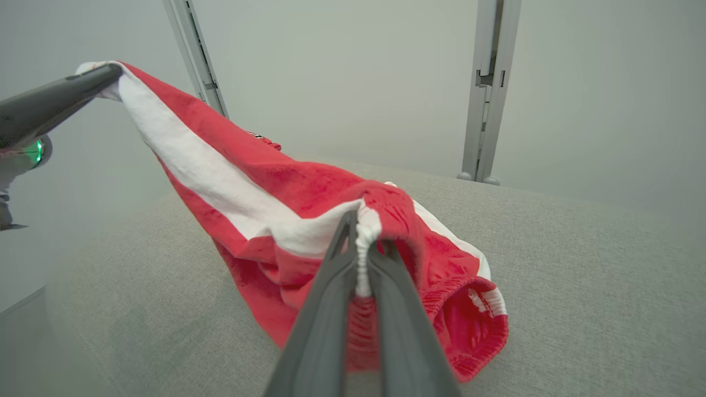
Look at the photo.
- For this image, determine the depth of point (486, 231). Round it.
- 33 cm
- What's the range from the camera to point (613, 33)? Round it.
- 47 cm
- distance point (491, 36) and point (338, 100)
Round it.
- 44 cm
